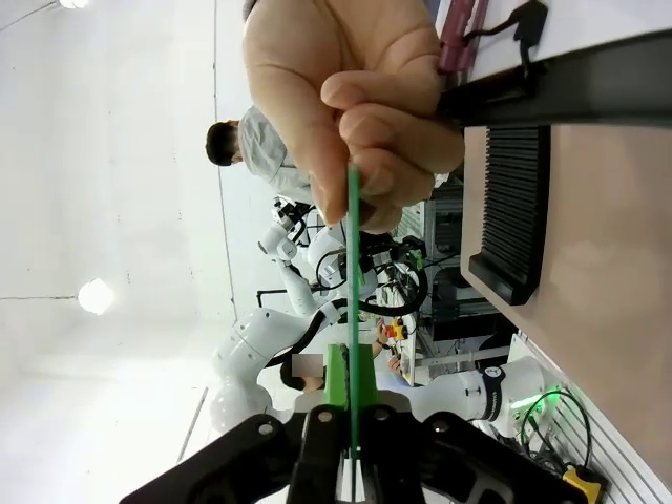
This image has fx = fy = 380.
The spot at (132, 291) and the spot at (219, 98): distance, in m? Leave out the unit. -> 2.859
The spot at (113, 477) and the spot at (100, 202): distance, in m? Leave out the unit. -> 3.443
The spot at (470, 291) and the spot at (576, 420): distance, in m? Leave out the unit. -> 1.561
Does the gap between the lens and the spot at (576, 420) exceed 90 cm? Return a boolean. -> false
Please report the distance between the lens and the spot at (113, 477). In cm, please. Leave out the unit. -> 234.5
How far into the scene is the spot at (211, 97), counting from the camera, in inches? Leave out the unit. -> 163.3
